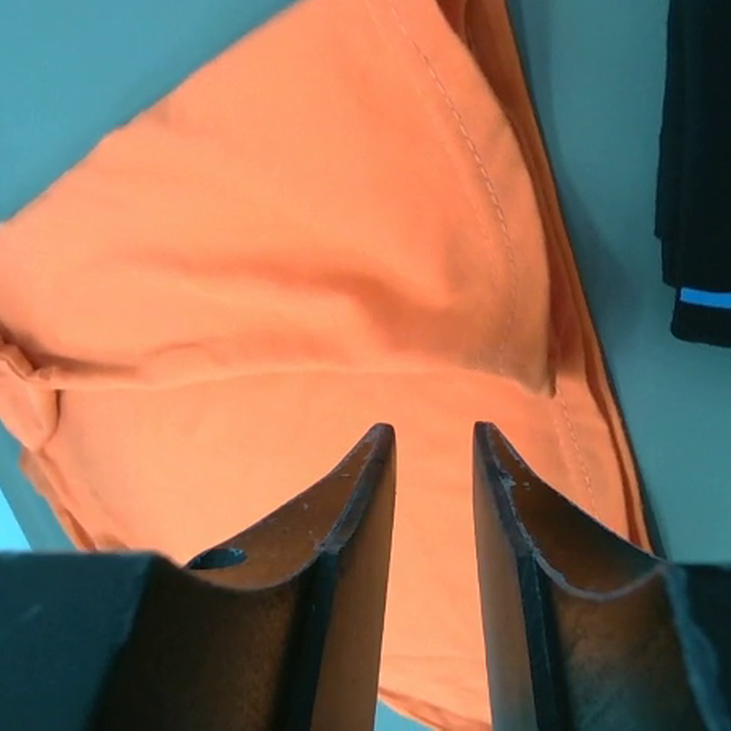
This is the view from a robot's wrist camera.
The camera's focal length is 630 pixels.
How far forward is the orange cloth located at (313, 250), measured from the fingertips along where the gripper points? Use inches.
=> 3 in.
